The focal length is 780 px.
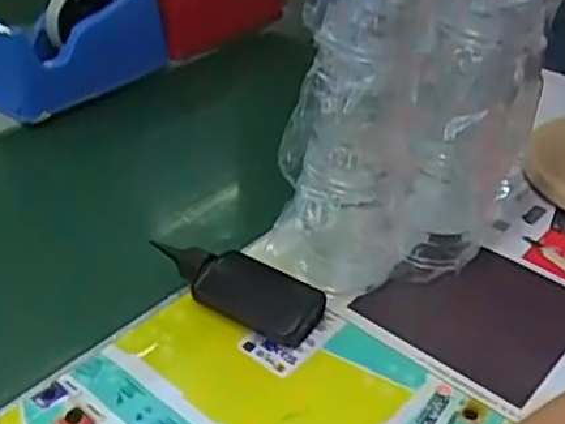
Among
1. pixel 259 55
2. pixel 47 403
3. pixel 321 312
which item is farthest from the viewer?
pixel 259 55

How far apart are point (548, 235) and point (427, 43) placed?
240mm

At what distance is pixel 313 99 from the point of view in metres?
0.519

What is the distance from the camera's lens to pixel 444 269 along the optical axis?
63.5 centimetres

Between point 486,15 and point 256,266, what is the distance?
24.7cm

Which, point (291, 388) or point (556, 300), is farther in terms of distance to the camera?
point (556, 300)

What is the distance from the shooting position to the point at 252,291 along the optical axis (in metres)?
0.573

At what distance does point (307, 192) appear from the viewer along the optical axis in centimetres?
55.0

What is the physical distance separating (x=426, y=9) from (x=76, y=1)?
0.462m

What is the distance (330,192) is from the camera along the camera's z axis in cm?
54.3

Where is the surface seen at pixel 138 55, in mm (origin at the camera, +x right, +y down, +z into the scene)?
(-165, -180, 898)

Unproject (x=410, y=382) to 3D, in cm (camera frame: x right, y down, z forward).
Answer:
(8.8, 11.7, 53.3)

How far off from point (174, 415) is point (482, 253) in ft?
0.964

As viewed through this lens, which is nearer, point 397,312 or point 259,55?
point 397,312

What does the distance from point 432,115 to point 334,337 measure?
174 mm

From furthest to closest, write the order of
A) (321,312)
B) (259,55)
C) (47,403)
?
1. (259,55)
2. (321,312)
3. (47,403)

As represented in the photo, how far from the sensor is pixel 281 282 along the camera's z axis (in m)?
0.587

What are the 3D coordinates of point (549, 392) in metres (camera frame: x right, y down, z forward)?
(0.183, 0.123, 0.528)

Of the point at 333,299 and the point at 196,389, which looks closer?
the point at 196,389

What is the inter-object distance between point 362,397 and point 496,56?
0.813 feet

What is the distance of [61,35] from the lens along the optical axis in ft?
2.743

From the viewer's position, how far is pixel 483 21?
50.6cm

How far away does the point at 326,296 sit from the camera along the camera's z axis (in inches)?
23.41
